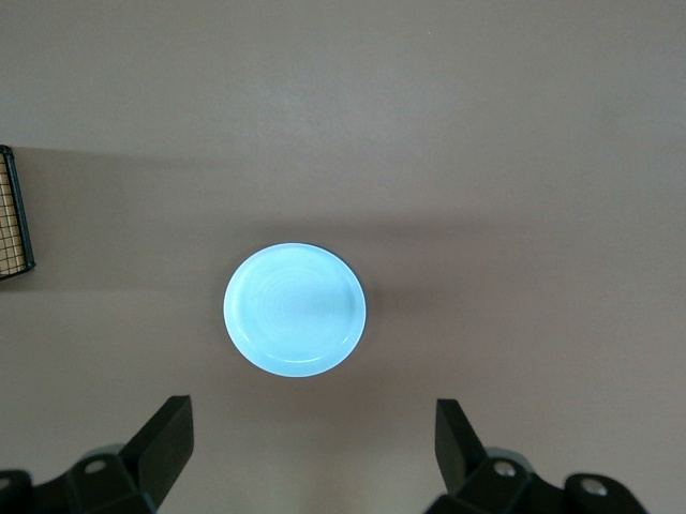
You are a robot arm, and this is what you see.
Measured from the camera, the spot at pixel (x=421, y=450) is 60.9 cm away.
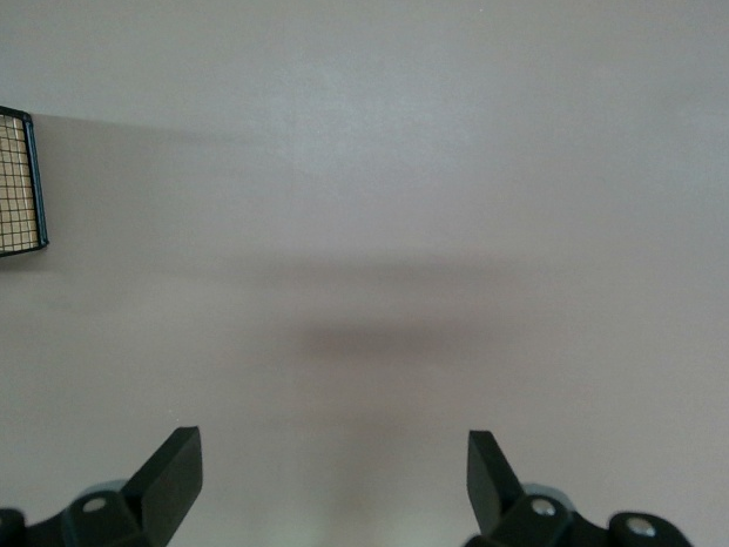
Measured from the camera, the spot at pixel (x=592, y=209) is 54.8 cm away.
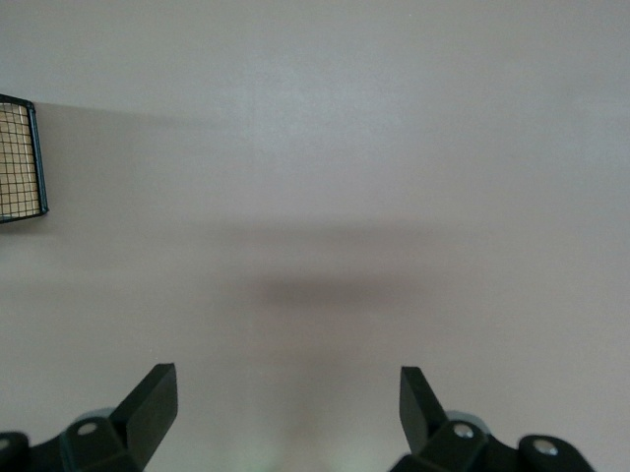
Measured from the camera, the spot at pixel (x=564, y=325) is 59.8 cm away.
